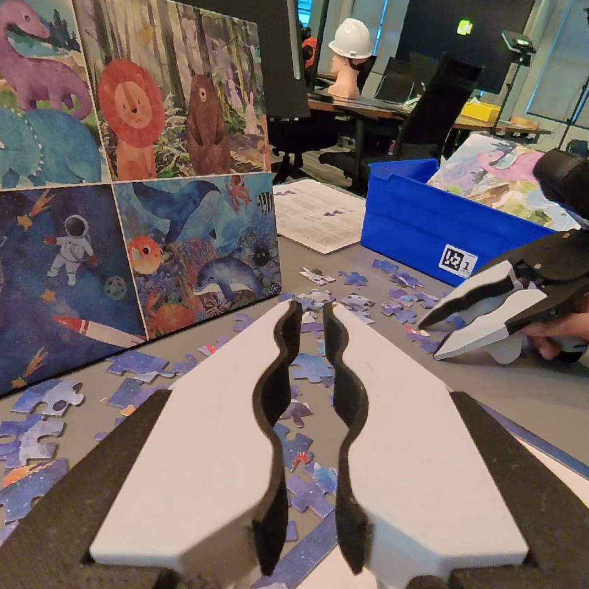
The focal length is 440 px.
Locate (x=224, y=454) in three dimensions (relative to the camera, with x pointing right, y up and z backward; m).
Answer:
(-0.012, -0.030, -0.078)

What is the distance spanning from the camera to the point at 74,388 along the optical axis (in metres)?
0.279

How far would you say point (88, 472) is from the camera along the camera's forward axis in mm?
75

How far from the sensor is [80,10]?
287 millimetres

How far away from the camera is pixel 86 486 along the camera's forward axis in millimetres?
73

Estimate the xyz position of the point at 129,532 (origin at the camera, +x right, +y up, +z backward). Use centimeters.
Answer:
(-2.5, -3.6, -6.4)

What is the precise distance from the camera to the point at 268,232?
420 millimetres

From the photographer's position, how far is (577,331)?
365mm

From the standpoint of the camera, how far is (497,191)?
0.636m

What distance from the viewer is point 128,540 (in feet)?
0.207

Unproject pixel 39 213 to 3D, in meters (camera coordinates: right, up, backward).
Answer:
(-0.146, 0.043, -0.274)

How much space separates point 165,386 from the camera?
0.295 metres
